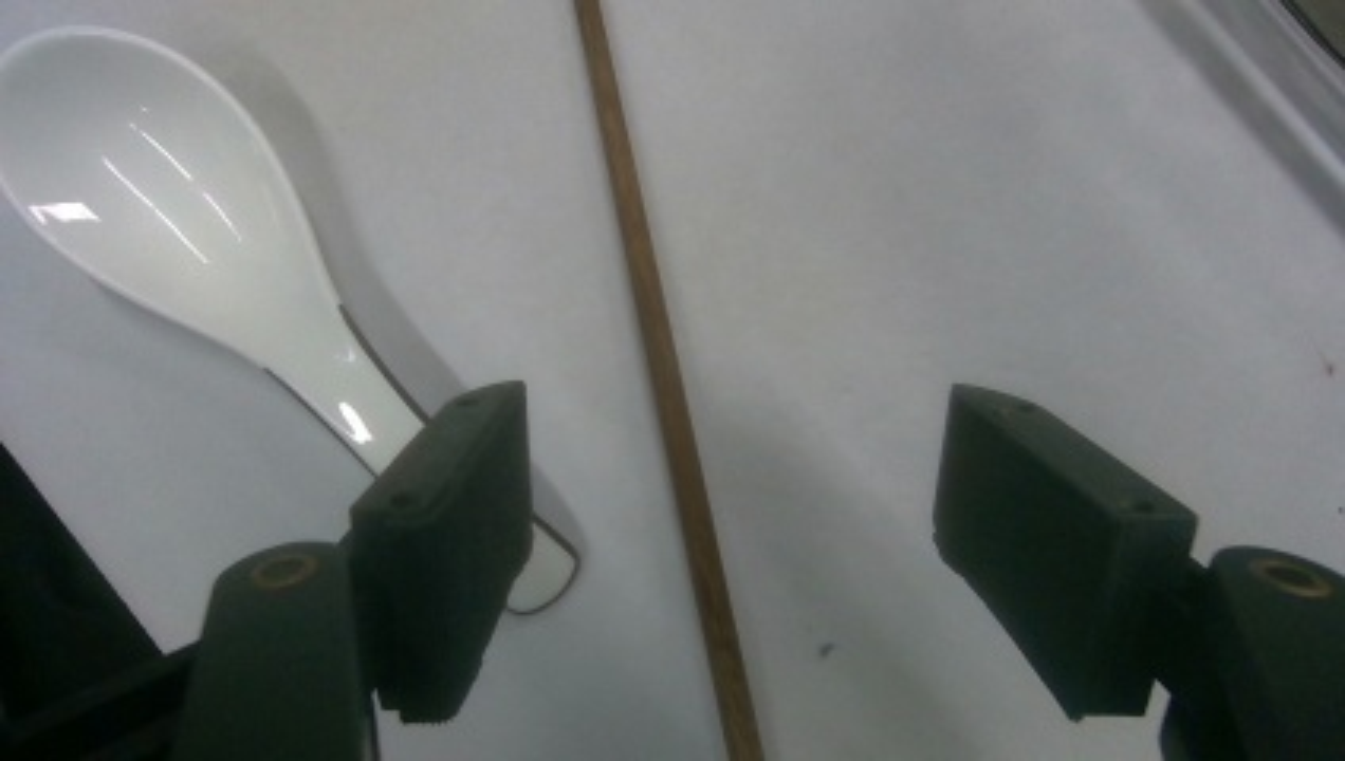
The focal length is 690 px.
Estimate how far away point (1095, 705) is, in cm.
7.0
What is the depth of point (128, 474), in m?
0.137
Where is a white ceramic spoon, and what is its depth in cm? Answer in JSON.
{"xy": [141, 172], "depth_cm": 12.6}
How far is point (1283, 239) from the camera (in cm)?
14.3
